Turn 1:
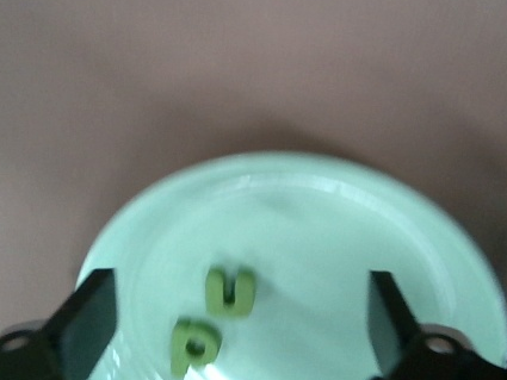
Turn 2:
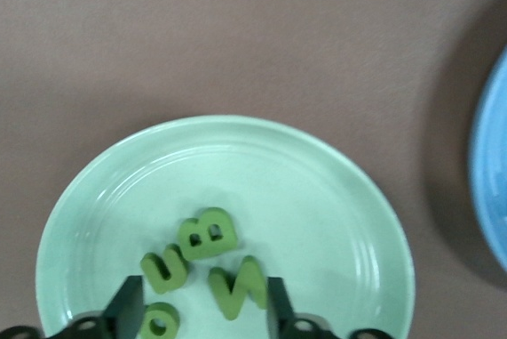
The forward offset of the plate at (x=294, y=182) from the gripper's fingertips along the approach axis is 2.4 cm.
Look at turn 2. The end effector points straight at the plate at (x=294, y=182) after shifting 4.7 cm to the right and 5.7 cm up.
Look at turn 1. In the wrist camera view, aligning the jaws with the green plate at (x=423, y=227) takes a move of 7.5 cm to the right and 1.7 cm up.
